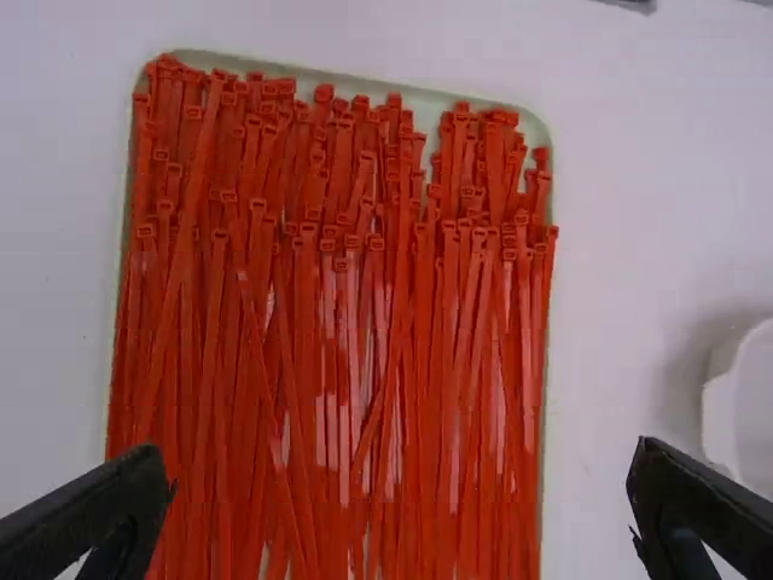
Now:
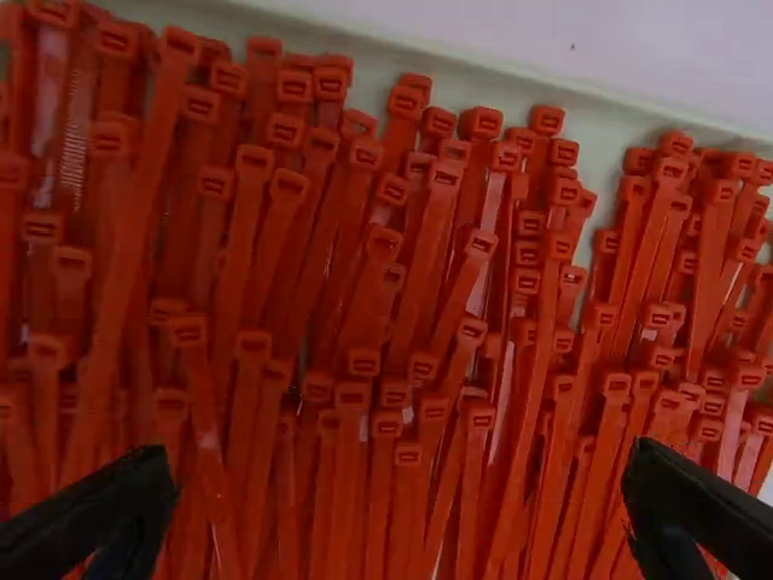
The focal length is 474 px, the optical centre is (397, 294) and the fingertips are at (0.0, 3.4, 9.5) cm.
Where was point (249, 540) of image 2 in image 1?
[261, 302]
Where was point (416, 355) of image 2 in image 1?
[339, 213]
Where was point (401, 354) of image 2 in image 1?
[332, 213]
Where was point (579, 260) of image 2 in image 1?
[423, 166]
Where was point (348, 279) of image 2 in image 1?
[302, 175]
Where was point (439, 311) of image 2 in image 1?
[349, 191]
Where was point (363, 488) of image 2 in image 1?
[318, 278]
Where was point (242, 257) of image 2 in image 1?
[250, 165]
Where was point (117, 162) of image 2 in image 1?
[194, 122]
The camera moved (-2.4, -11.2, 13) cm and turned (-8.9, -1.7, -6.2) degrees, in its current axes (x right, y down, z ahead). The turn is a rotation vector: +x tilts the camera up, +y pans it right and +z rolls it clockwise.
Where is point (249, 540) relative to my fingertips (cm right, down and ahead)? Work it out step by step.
Match in image 1: (261, 302)
Lens distortion: small
Corrected for the turn = (261, 302) rotated by (8.9, 1.7, 6.2) degrees = (279, 214)
Parallax in y = 214 - 540 = -326 px
Pixels from centre = 214 - 294 = -80 px
Depth = (focal length * move down - pixels from centre * move ahead) / parallax = (474 * (-11.2) - (-80) * 13) / (-326) = (-5308.8 - (-1040)) / (-326) = -4268.8 / (-326) = 13.1 cm
Right of the camera = (x - centre x) * depth / focal length = (249 - 397) * 13.1 / 474 = -4.1 cm
Down from the camera = (y - centre y) * depth / focal length = (540 - 294) * 13.1 / 474 = 6.8 cm
From the fingertips = (right, down, depth) - fingertips = (-4.1, 6.8, 13.1) - (0.0, 3.4, 9.5) = (-4.1, 3.4, 3.6) cm
Would closing now pinch that exact spot? no
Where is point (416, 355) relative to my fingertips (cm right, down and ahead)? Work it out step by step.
Match in image 1: (339, 213)
Lens distortion: small
Corrected for the turn = (339, 213) rotated by (8.9, 1.7, 6.2) degrees = (365, 130)
Parallax in y = 130 - 355 = -225 px
Pixels from centre = 130 - 294 = -164 px
Depth = (focal length * move down - pixels from centre * move ahead) / parallax = (474 * (-11.2) - (-164) * 13) / (-225) = (-5308.8 - (-2132)) / (-225) = -3176.8 / (-225) = 14.1 cm
Right of the camera = (x - centre x) * depth / focal length = (416 - 397) * 14.1 / 474 = 0.6 cm
Down from the camera = (y - centre y) * depth / focal length = (355 - 294) * 14.1 / 474 = 1.8 cm
From the fingertips = (right, down, depth) - fingertips = (0.6, 1.8, 14.1) - (0.0, 3.4, 9.5) = (0.6, -1.6, 4.6) cm
Would closing now pinch that exact spot? no
